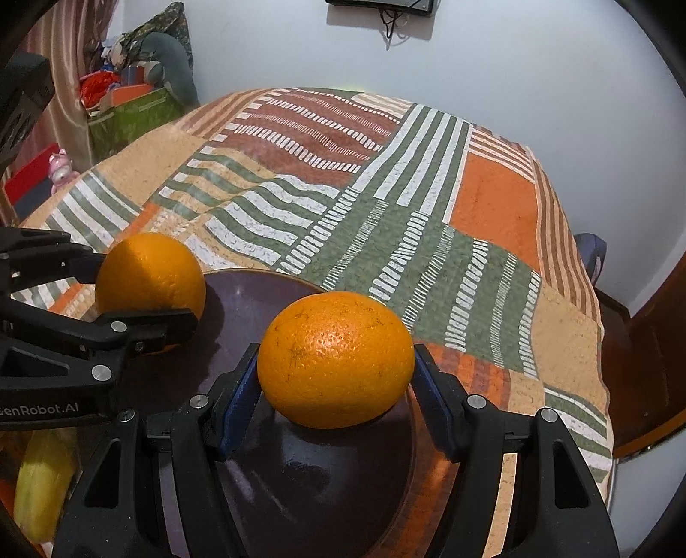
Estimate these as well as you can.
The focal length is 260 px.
How much depth separates point column 476, row 269 from point column 524, row 126, in centimeters?
Answer: 51.2 cm
depth of point column 329, row 196
Use centimeters.
Answer: 24.8 cm
Quick one: depth of point column 474, row 310, in centimeters?
Answer: 19.7 cm
Kindly provide the distance between point column 474, row 310 and point column 521, row 151. Use centimeters.
Answer: 37.2 cm
How far from point column 329, row 196 is point column 121, row 297, in centimeters?
Answer: 20.1 cm
Which is closest to the camera between point column 121, row 297 and point column 521, row 151?
Answer: Point column 121, row 297
Range to point column 269, row 217, in centimeters?
Answer: 22.6 cm
